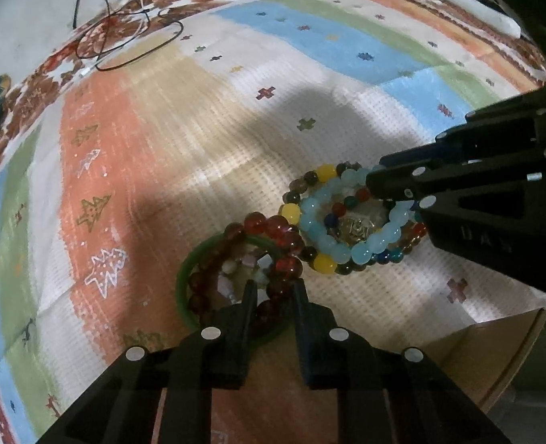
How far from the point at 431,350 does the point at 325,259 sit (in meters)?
0.09

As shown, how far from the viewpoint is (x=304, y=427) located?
4.05 inches

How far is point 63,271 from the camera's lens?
6.00 inches

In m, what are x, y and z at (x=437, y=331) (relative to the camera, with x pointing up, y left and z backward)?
(-0.068, -0.104, -0.119)

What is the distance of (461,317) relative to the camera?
0.392 ft

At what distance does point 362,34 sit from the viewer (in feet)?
0.87

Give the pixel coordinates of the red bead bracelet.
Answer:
(282, 236)

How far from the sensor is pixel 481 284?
12.4cm

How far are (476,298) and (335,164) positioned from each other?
0.470ft

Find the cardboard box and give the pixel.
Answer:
[502, 357]

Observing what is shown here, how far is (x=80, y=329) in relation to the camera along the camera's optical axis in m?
0.13

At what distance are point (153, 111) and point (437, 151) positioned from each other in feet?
0.83

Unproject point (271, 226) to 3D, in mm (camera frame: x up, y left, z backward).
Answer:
(-3, 1, -149)

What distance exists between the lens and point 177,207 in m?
0.17

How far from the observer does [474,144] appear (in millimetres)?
90

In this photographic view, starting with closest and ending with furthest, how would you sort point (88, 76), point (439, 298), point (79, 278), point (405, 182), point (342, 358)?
point (342, 358), point (405, 182), point (439, 298), point (79, 278), point (88, 76)

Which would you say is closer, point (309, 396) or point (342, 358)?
point (342, 358)

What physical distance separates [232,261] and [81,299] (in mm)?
129

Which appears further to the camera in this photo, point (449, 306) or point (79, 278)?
point (79, 278)
